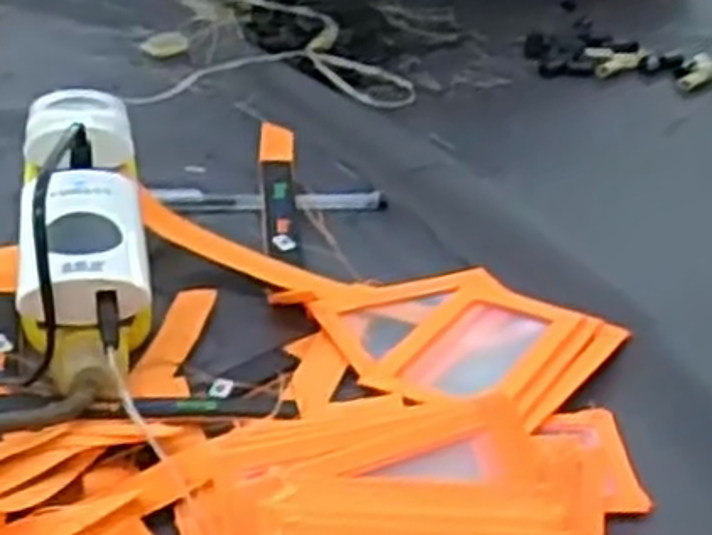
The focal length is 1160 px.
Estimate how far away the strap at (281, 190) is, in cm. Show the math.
Endpoints: (275, 123), (281, 258)
Actual span ≈ 7.8 cm
Apparent span = √((281 - 275)² + (258 - 123)²) = 135 px
Distance from the camera = focal length · actual span / apparent span = 1160 · 7.8 / 135 = 67.0 cm
